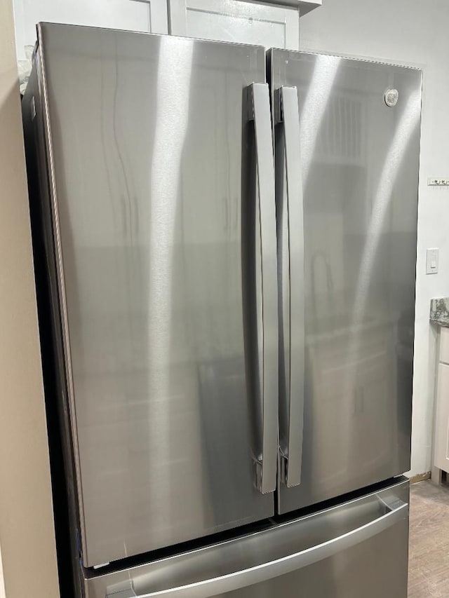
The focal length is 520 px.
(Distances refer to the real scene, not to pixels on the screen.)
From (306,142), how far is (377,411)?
0.70 metres

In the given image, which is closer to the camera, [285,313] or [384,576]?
[285,313]

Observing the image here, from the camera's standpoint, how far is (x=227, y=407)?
114cm

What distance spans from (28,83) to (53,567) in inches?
41.9

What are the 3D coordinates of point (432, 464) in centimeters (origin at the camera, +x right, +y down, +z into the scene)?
(114, 90, 283)

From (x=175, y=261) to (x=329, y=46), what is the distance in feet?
5.52

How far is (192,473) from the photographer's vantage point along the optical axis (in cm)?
113

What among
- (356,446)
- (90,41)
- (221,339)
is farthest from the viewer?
(356,446)

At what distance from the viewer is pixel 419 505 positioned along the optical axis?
2607 mm

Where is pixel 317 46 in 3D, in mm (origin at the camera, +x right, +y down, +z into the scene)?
(399, -1084, 2229)

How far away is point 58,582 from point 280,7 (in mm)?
1771

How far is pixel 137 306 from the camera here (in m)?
1.03

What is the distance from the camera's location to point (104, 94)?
95cm

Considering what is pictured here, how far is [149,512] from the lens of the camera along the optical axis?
1099mm

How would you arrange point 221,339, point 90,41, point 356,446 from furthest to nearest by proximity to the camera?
1. point 356,446
2. point 221,339
3. point 90,41

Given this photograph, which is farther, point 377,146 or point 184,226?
point 377,146

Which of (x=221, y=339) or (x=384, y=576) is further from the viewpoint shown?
(x=384, y=576)

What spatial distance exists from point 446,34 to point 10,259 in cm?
246

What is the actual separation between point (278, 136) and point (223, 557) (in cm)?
94

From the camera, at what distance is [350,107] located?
1180 millimetres

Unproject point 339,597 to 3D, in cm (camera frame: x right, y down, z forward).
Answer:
(30, 77, 134)

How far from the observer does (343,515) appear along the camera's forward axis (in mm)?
1333

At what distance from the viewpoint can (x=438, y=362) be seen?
275 centimetres
